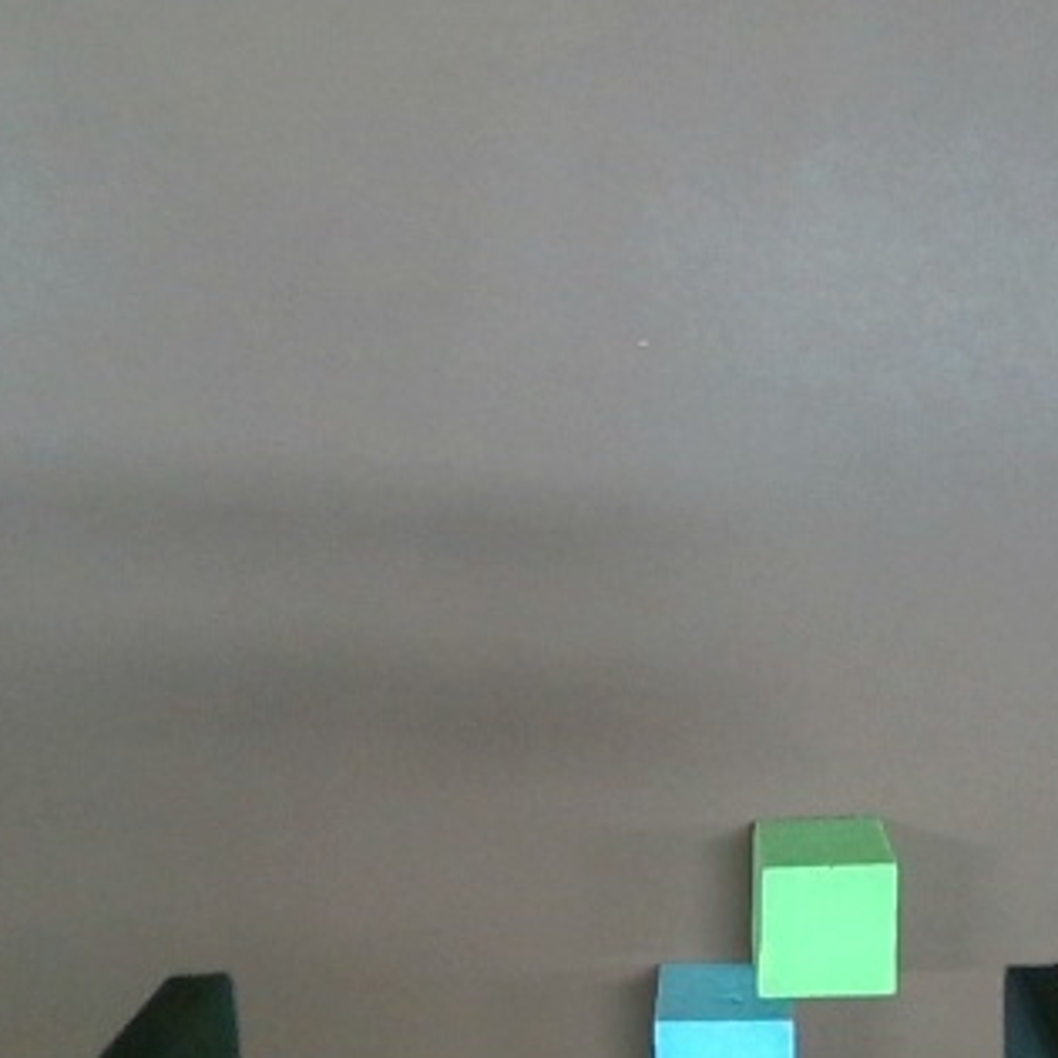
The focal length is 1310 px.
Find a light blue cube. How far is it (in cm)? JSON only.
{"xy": [727, 1042], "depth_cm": 56.6}
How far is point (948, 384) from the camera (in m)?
0.591
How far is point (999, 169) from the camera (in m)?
0.581
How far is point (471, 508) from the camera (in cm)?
59.6
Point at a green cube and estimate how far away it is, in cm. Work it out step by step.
Pixel: (824, 874)
Endpoints: (824, 821), (824, 995)
Size in pixels = 995 - 821 = 174 px
True size: about 7.6 cm
Distance = focal length * true size / size in pixels = 1310 * 7.6 / 174 = 57.2 cm
